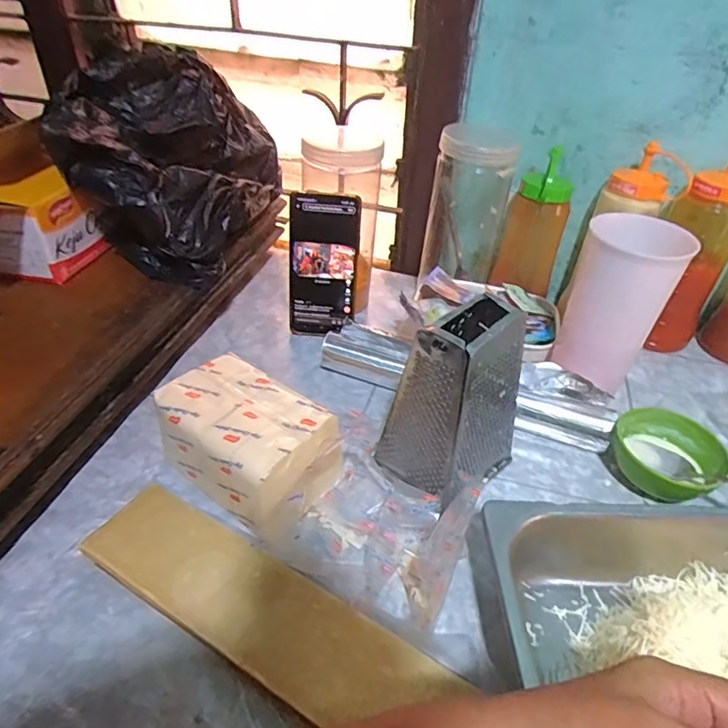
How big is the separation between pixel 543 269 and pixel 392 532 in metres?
0.40

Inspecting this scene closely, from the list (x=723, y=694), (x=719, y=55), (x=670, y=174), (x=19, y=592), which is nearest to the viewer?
(x=723, y=694)

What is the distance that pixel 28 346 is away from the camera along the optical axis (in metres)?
0.45

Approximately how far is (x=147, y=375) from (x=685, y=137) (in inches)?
24.80

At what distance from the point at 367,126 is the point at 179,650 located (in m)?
0.64

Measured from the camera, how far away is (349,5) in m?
0.64

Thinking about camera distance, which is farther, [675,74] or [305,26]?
[305,26]

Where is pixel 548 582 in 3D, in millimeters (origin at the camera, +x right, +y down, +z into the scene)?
(141, 167, 390)

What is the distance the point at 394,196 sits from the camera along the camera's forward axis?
0.79 meters

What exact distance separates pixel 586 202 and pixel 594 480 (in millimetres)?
349

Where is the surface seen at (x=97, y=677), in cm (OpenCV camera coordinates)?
(-17.2, 20.2, 32.9)

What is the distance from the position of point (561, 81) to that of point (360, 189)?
0.977ft

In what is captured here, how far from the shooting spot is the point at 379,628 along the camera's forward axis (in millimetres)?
353

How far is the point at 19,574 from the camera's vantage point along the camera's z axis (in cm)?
37.5

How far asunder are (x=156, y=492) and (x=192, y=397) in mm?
82

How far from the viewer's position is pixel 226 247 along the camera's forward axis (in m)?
0.59

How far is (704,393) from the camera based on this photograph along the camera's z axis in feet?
1.90

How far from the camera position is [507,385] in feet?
1.36

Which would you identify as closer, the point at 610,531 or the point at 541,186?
the point at 610,531

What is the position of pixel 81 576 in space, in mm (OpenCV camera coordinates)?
(-209, 157, 378)

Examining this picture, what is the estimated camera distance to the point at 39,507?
40.8 cm

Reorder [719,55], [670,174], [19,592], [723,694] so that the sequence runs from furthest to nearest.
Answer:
[670,174], [719,55], [19,592], [723,694]

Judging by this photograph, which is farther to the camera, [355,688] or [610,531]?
[610,531]
